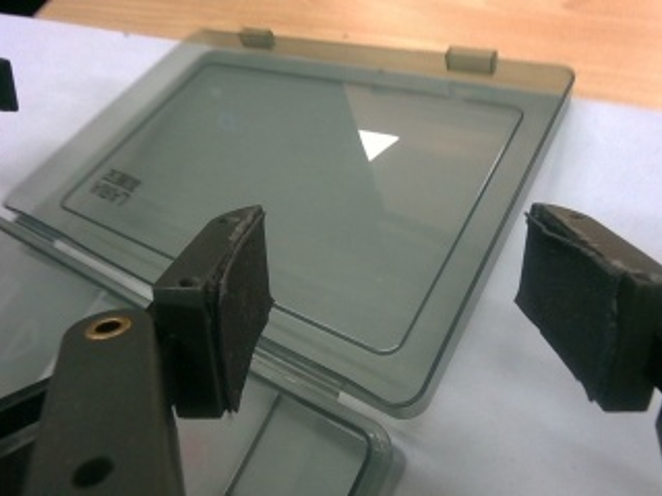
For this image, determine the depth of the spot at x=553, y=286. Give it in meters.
approx. 0.086 m
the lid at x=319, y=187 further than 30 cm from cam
no
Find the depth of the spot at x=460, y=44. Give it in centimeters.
approx. 22.5 cm
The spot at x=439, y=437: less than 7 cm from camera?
no
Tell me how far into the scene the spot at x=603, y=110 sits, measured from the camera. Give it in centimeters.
approx. 15.4 cm
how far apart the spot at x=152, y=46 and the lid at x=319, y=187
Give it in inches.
approx. 7.2 in
